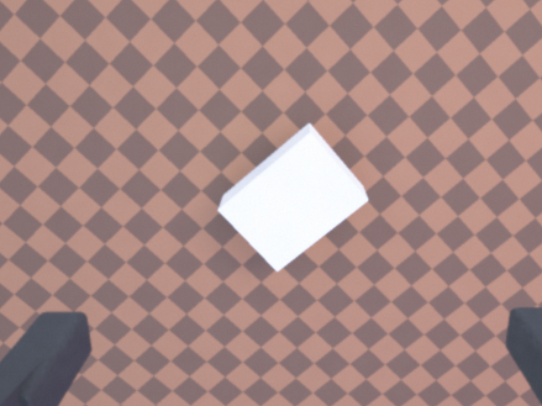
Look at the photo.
Input: depth check: the block at pixel (293, 198) beyond the spot at pixel (414, 347)? True or false?
Output: false
Input: Tell me how far into the scene the spot at pixel (259, 42) sits, measured from the camera. Give it in centimeters. Number only.
Output: 28.8
Input: What's the length of the vector from the block at pixel (293, 198) to the spot at pixel (58, 78), in centimeters? Number only.
Output: 13.1
Input: Find the distance between the spot at pixel (87, 277) and the camera. Give it in centimeters. Number only.
Output: 33.4
Input: Looking at this photo, what's the depth of the spot at pixel (59, 61), in centimeters? Number only.
Output: 29.5
Input: Tell me how far it is between the spot at pixel (259, 42) and the spot at pixel (233, 325). Give it in centimeters. Number only.
Output: 16.0
